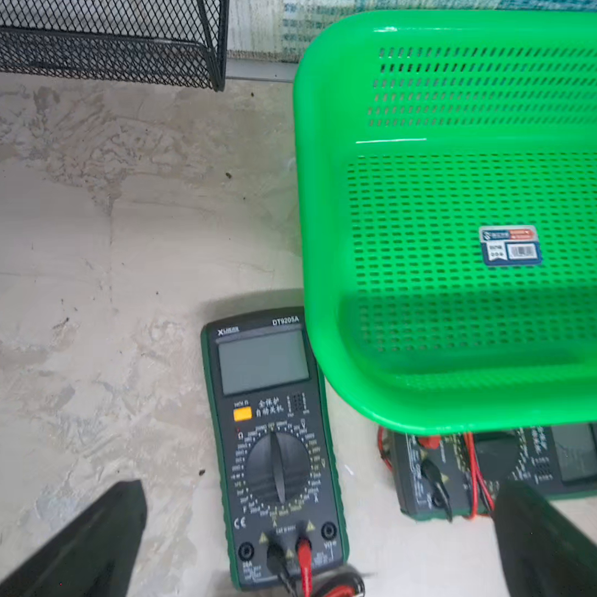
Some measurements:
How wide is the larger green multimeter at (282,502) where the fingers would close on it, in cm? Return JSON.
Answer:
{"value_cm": 7.7}
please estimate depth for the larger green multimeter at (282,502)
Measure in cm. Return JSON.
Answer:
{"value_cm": 24.5}
